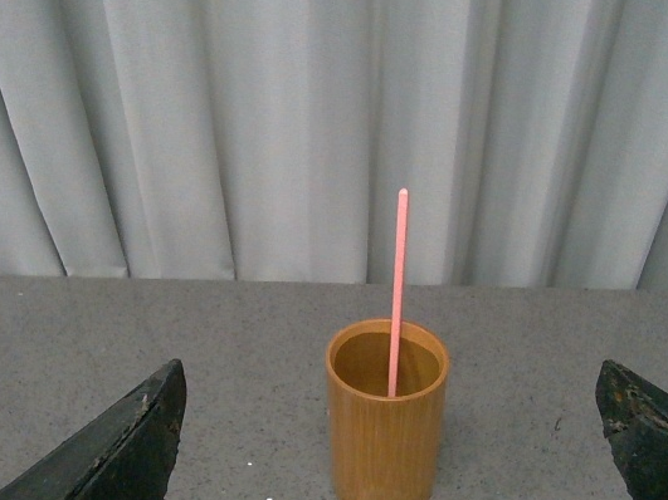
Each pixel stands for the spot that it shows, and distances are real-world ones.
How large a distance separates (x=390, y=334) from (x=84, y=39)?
45.2cm

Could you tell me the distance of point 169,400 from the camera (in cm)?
9.0

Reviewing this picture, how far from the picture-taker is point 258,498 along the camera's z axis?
14.98 inches

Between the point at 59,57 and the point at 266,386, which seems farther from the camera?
the point at 59,57

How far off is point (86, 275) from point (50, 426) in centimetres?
25.6

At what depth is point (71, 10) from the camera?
0.523 metres

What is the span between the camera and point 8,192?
599mm

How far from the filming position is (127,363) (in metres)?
0.515

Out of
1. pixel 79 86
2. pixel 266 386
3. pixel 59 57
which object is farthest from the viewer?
pixel 79 86

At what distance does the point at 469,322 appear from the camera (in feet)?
1.881

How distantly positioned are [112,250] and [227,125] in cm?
22.5

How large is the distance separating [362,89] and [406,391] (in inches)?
12.59

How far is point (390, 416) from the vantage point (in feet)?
1.008

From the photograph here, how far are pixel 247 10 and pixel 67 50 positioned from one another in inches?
7.70

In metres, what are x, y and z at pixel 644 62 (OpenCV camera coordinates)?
(0.338, -0.205, 0.539)

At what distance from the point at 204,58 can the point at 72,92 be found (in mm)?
149

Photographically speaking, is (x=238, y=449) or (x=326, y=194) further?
(x=326, y=194)

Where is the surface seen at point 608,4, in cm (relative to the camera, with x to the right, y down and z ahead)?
(27.6, -24.8, 50.1)

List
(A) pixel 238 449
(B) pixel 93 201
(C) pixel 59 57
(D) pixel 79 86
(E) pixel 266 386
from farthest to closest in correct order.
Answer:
(B) pixel 93 201
(D) pixel 79 86
(C) pixel 59 57
(E) pixel 266 386
(A) pixel 238 449

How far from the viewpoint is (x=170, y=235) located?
61.7cm

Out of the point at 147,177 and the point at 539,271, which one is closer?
the point at 147,177

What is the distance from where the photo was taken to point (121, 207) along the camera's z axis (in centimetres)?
62.5

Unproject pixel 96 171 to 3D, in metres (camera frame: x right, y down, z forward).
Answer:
(-0.279, -0.092, 0.590)
